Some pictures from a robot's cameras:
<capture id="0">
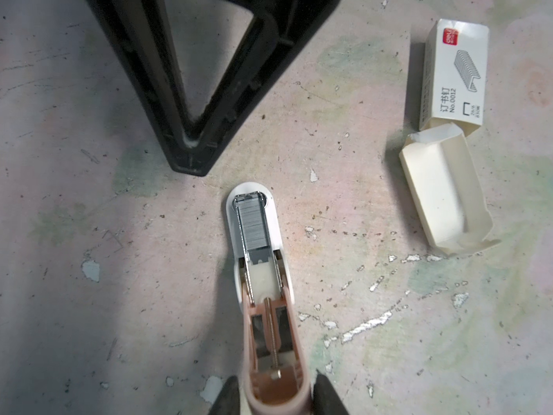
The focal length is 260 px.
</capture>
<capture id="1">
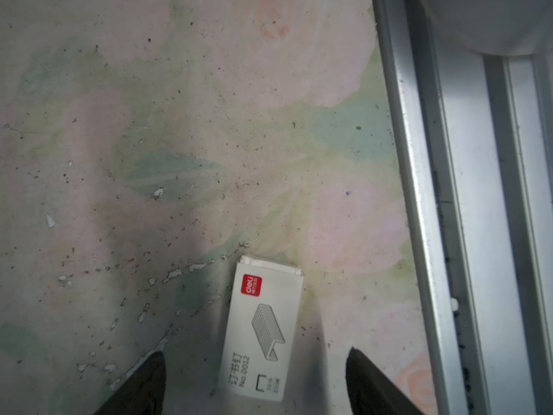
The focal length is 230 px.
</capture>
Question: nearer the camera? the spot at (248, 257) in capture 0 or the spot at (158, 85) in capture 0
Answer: spot at (158, 85) in capture 0

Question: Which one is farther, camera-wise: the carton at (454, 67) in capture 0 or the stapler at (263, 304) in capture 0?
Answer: carton

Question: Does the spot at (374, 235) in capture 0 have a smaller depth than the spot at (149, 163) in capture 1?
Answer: nope

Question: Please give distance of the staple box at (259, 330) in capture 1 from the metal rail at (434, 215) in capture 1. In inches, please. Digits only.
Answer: 3.9

